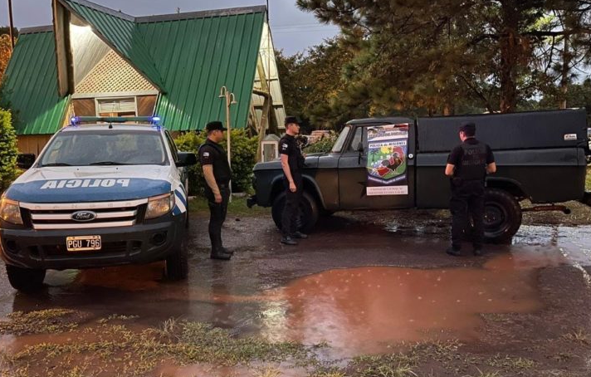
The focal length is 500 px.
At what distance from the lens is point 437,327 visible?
413cm

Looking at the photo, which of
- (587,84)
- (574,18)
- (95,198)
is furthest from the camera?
(587,84)

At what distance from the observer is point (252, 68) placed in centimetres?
1525

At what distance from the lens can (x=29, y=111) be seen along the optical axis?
630 inches

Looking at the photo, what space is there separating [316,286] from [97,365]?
8.00 feet

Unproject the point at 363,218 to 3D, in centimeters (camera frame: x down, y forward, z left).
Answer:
(57, 941, -130)

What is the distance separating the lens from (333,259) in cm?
642

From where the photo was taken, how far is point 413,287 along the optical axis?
17.1 feet

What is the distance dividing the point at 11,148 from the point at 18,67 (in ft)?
21.5

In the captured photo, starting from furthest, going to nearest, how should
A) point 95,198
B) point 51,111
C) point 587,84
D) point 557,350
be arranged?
point 51,111 > point 587,84 > point 95,198 > point 557,350

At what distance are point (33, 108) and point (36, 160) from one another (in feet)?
39.1

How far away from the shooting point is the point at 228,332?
13.4ft

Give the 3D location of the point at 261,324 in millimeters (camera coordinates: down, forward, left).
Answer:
(1163, 4263, 288)

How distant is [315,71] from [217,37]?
15935mm

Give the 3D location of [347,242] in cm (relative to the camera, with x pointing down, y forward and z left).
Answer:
(81, 740, -77)

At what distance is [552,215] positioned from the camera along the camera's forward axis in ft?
30.5

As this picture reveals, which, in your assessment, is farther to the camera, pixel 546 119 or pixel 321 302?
pixel 546 119

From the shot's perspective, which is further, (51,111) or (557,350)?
(51,111)

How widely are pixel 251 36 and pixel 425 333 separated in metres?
13.6

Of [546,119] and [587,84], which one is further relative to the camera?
[587,84]

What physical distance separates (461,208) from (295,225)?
2.56m

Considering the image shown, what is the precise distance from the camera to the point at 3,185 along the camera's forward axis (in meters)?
12.3

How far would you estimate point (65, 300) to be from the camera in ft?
16.2
